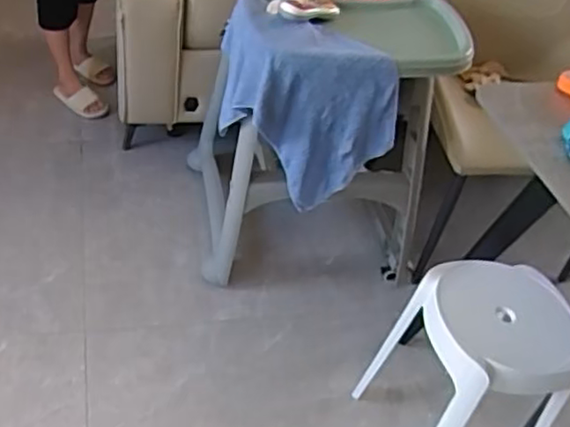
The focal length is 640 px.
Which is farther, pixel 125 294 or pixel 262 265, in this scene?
pixel 262 265

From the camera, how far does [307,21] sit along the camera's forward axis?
141.9cm

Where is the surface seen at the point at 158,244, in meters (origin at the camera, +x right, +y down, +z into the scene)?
(-0.394, 0.095, 1.949)

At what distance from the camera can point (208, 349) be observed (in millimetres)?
1660

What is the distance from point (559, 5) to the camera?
1.897 meters

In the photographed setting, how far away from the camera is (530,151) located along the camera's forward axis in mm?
1170

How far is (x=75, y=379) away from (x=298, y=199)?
68.2cm

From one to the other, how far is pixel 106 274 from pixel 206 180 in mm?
516

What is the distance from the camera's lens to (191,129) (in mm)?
2182

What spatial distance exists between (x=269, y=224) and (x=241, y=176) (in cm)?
44.0

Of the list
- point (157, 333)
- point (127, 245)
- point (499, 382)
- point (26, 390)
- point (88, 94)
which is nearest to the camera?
point (499, 382)

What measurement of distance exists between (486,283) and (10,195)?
1505 mm

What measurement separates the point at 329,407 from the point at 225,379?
255 mm

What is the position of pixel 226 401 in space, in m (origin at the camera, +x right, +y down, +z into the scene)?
(-0.148, 0.454, 1.582)

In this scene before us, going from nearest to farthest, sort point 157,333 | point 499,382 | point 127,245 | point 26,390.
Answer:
1. point 499,382
2. point 26,390
3. point 157,333
4. point 127,245

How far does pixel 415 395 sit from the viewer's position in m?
1.645

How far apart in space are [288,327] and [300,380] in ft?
0.464

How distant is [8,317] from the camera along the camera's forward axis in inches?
62.99

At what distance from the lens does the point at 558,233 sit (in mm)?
1991

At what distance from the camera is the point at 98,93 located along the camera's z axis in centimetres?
248.8

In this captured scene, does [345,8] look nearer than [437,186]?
Yes

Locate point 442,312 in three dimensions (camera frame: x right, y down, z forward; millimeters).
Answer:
(296, 189, 1338)
